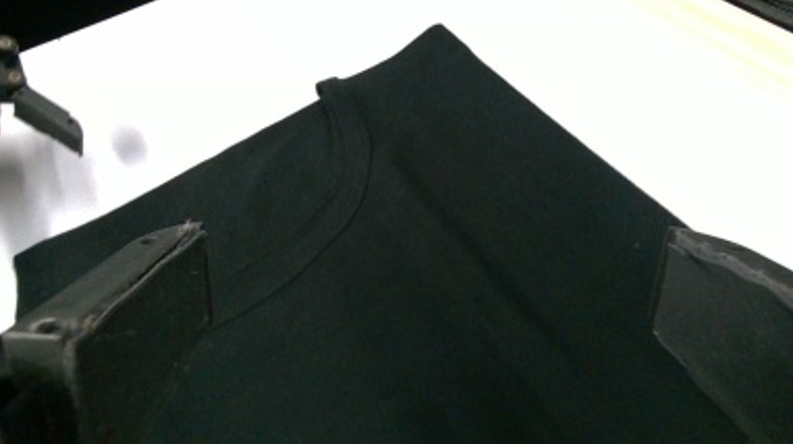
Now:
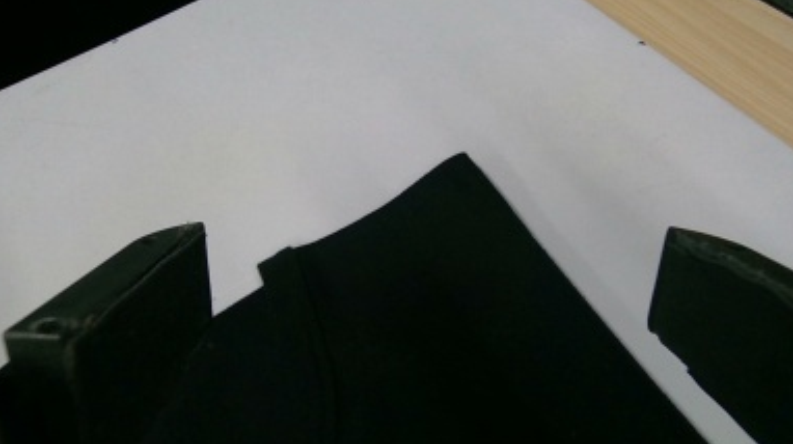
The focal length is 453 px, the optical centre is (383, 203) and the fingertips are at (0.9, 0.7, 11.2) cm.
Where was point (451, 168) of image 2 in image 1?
[432, 33]
